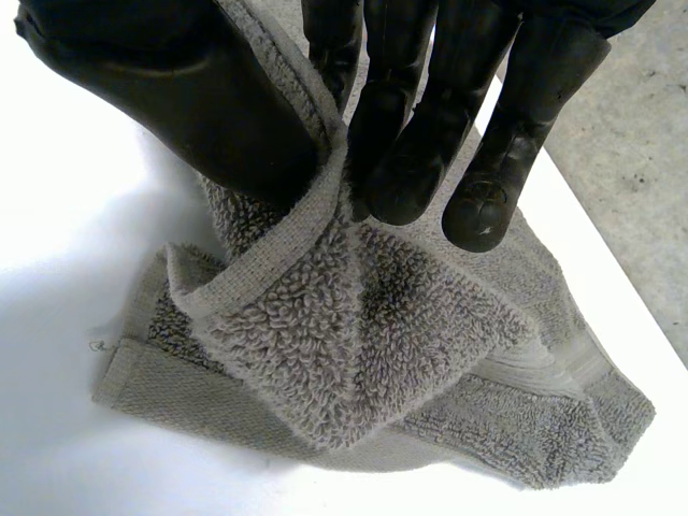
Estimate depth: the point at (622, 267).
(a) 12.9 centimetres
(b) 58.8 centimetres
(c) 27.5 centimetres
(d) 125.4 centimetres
b
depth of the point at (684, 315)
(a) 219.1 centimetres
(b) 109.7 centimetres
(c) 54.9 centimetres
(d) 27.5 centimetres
c
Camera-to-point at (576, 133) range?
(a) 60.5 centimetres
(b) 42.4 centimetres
a
